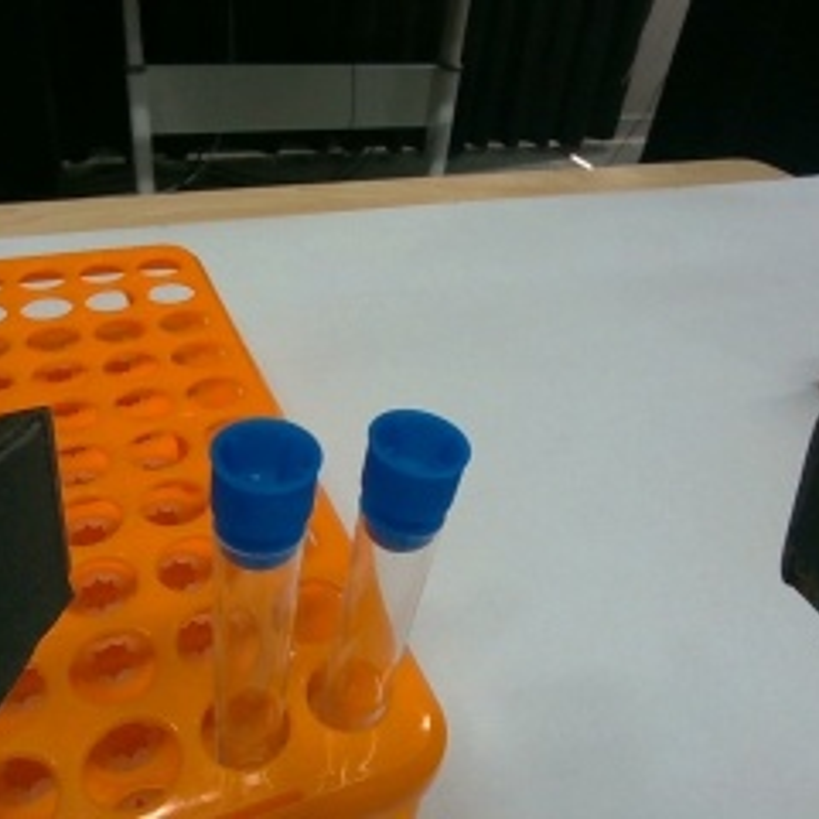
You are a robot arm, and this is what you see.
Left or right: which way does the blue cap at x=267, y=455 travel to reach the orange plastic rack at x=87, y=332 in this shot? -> left
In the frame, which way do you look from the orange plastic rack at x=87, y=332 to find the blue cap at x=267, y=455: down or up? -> down
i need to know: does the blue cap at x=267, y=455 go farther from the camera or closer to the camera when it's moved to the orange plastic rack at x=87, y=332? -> farther
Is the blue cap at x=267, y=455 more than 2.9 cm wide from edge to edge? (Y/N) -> N
